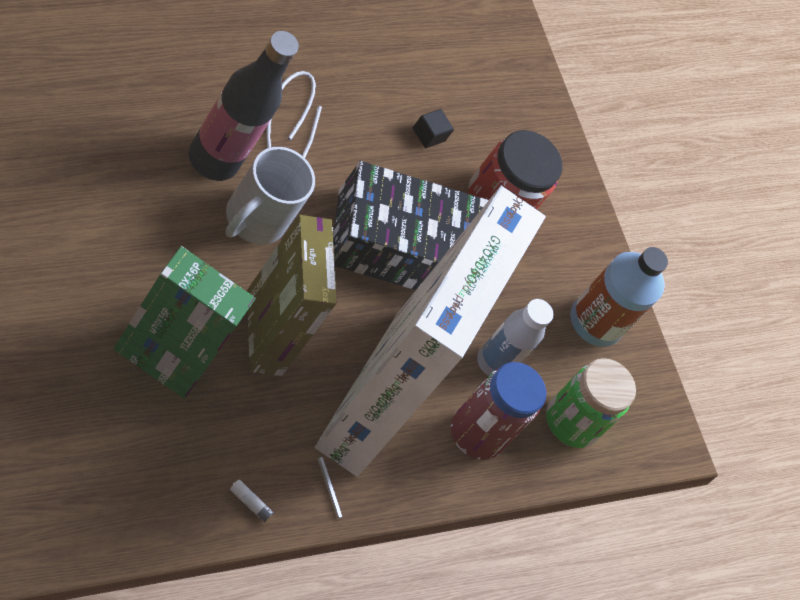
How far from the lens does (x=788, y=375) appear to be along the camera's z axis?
399.1cm

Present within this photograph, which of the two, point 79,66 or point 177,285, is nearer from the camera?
point 177,285

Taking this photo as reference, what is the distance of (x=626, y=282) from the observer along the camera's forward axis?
281.1cm

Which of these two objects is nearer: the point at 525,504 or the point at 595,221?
the point at 525,504

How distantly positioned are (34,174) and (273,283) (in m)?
0.286

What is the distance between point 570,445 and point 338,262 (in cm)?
32.4

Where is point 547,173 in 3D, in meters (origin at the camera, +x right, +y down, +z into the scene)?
(0.165, -0.141, 2.868)

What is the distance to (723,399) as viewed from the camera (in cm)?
392.0

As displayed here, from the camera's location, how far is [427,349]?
2487 mm

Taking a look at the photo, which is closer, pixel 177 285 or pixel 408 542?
pixel 177 285

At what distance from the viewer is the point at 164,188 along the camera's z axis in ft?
9.118

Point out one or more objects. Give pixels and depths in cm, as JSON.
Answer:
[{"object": "jar", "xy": [519, 168], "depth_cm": 285.6}, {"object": "bottle", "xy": [515, 336], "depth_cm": 275.6}]

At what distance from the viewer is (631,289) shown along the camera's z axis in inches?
110.67

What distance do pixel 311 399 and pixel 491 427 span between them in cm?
19.4

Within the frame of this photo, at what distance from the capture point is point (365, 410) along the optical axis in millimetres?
2606

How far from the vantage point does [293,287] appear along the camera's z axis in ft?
8.563

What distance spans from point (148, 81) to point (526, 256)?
1.547ft

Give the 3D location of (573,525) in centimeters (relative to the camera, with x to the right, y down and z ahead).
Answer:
(25.1, 32.6, 370.8)
